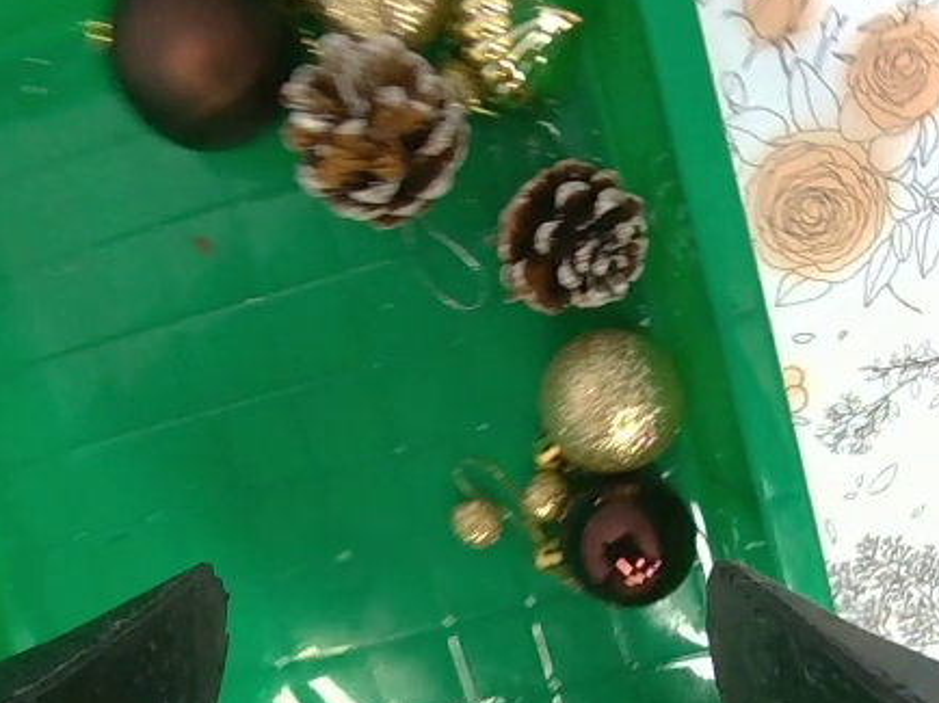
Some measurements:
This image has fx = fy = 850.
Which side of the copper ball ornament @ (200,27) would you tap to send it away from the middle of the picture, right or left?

right

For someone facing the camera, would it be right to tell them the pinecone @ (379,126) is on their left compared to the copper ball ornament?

yes

